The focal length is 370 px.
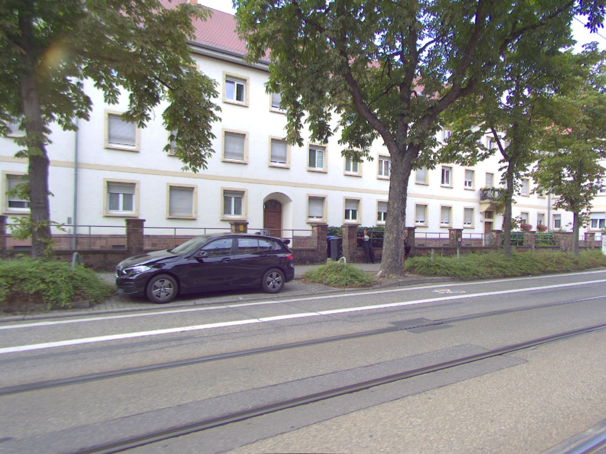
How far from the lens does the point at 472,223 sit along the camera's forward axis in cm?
3055

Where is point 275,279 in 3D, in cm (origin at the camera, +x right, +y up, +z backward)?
(-70, -129, -946)

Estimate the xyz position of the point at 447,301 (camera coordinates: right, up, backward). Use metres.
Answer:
(3.11, -1.54, -8.03)

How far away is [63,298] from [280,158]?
1574 cm

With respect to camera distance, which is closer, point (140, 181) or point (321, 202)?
point (140, 181)

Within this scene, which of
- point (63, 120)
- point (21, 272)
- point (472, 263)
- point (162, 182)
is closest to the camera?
point (21, 272)

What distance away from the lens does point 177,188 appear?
18763 millimetres

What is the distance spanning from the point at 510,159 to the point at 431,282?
749 cm

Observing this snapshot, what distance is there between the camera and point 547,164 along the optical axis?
19764mm

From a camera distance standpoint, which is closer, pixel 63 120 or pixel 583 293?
pixel 63 120

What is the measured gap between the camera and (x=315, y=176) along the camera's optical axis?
74.8ft

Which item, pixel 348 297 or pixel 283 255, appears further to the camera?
pixel 283 255

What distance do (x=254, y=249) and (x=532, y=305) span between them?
6.56 metres

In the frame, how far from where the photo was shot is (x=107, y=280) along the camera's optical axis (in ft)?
32.6

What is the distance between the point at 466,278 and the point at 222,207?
12.7 metres

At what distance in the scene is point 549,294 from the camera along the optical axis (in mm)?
9030

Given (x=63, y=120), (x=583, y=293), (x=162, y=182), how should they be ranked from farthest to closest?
(x=162, y=182) → (x=583, y=293) → (x=63, y=120)

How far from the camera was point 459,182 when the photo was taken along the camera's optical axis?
29684mm

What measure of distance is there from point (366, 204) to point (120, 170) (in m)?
14.8

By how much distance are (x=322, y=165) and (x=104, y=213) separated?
40.6ft

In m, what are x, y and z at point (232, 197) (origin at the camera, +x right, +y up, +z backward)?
(-3.82, 1.56, -20.28)

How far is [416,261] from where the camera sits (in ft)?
42.9

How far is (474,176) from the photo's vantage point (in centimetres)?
3061
